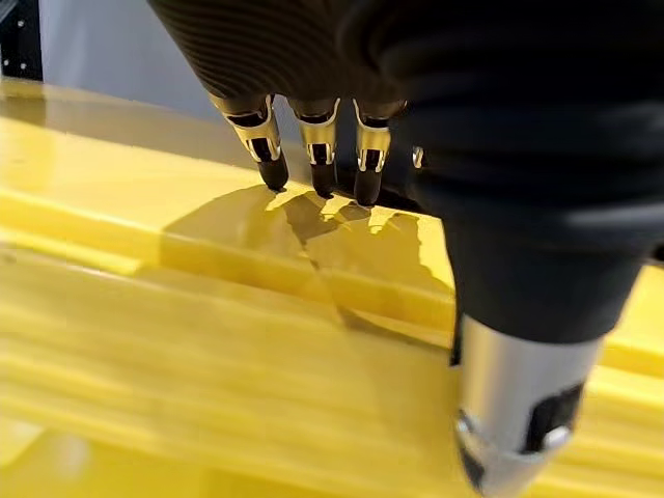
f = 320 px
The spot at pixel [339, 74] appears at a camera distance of 8 cm.
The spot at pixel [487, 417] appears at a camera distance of 7 cm.
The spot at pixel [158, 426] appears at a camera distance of 11 cm.
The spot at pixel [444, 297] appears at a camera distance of 12 cm.
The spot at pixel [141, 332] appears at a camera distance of 10 cm.
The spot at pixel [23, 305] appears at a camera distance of 10 cm.
